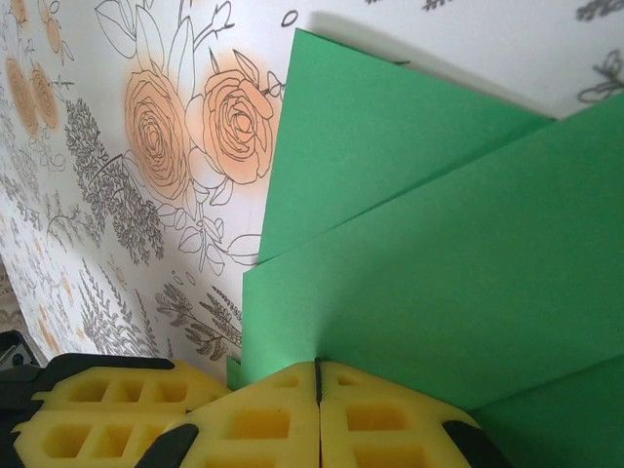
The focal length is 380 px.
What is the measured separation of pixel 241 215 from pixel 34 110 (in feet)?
0.56

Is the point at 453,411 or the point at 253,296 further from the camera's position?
the point at 253,296

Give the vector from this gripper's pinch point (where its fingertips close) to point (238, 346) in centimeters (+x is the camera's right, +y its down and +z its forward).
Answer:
(-2.5, 0.0, 2.7)

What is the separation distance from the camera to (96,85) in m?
0.13

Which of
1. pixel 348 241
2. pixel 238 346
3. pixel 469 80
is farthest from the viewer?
pixel 238 346

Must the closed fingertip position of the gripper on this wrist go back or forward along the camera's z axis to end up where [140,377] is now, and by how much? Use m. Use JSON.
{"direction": "forward", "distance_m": 0.032}

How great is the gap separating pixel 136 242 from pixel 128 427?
0.236 ft

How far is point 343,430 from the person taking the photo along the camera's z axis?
60mm

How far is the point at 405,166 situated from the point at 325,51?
0.02m

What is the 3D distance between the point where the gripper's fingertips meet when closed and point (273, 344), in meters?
0.02

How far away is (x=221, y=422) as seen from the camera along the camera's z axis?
0.06m

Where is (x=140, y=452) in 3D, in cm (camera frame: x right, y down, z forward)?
(-4.6, 5.7, 9.9)

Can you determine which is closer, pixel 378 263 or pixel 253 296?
pixel 378 263

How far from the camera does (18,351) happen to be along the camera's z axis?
5.79 inches

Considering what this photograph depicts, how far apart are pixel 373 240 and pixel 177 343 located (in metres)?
0.12

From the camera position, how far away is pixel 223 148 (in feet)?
0.31

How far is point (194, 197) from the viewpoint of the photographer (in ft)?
0.36

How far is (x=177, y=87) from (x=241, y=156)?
0.03 m

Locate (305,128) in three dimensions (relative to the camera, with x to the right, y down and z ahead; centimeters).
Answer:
(-0.2, -2.0, 7.2)

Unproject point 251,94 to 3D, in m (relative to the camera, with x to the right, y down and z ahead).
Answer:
(-0.014, -0.030, 0.081)

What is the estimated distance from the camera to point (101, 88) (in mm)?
132

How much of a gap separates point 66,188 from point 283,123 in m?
0.17

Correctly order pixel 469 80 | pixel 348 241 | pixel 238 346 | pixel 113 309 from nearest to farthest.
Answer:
1. pixel 469 80
2. pixel 348 241
3. pixel 238 346
4. pixel 113 309

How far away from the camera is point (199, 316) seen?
0.435ft

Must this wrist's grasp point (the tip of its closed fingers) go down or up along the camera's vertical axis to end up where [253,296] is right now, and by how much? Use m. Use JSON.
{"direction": "up", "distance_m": 0.019}

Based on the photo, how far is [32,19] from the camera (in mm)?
157

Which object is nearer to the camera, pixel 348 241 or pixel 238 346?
pixel 348 241
